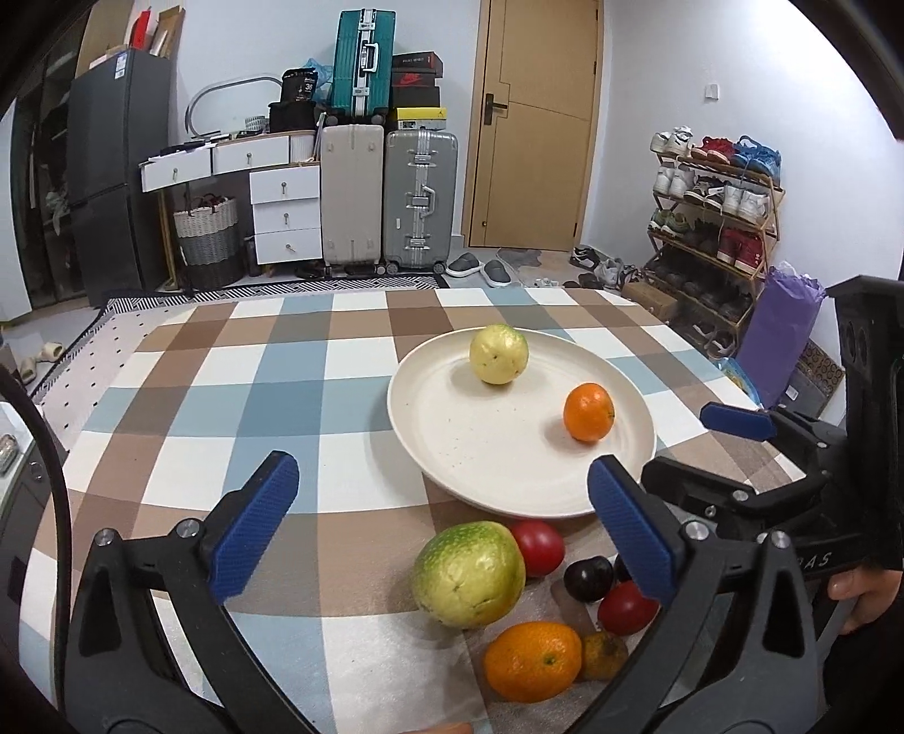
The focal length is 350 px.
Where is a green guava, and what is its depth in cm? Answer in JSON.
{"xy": [467, 574], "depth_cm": 13.1}
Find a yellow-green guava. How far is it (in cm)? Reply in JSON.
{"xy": [499, 354], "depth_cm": 27.7}
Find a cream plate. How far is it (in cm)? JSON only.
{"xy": [479, 446], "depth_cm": 24.3}
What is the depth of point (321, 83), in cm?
135.9
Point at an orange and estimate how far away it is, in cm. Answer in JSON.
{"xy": [588, 411], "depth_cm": 23.7}
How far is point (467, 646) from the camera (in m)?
0.138
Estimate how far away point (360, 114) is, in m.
1.473
